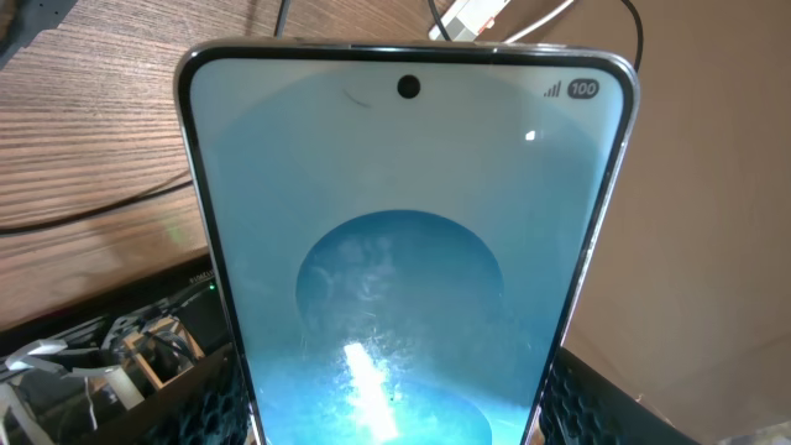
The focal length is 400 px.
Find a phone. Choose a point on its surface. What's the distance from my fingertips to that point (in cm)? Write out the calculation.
Where the fingertips would meet: at (392, 365), depth ≈ 9.5 cm
Phone: at (404, 165), depth ≈ 6.4 cm
Ahead = object depth - fingertip depth = 6.4 - 9.5 = -3.1 cm
Right of the fingertips ≈ 0.2 cm
Down from the fingertips ≈ -4.3 cm
Straight-line distance = sqrt(ahead^2 + right^2 + down^2) = sqrt((-3.1)^2 + 0.2^2 + (-4.3)^2) = 5.3 cm
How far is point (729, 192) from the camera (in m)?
0.625
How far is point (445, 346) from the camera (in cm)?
8.2
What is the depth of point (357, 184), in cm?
6.6
